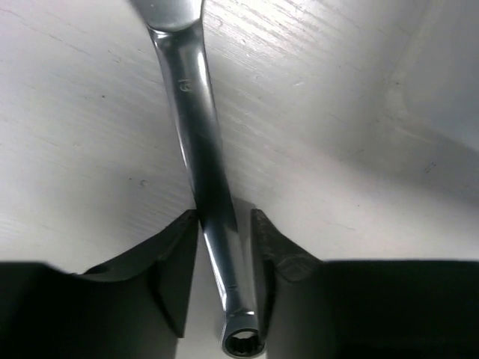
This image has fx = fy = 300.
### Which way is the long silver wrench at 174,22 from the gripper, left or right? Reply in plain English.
Left.

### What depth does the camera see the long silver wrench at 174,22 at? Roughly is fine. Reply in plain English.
The camera is 4 in from the long silver wrench at 174,22.

